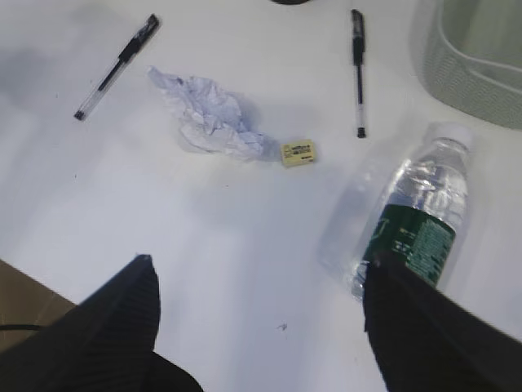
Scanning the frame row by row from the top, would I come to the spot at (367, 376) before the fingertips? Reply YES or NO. NO
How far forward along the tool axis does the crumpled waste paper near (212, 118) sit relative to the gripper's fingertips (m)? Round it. 0.26 meters
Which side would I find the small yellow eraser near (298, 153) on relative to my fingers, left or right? right
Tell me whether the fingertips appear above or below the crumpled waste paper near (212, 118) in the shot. below
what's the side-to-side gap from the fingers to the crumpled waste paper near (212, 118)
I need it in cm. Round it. left by 4 centimeters
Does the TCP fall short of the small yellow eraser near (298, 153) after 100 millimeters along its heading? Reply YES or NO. YES
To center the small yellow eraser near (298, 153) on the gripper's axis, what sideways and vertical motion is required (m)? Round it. right by 0.04 meters, down by 0.06 meters
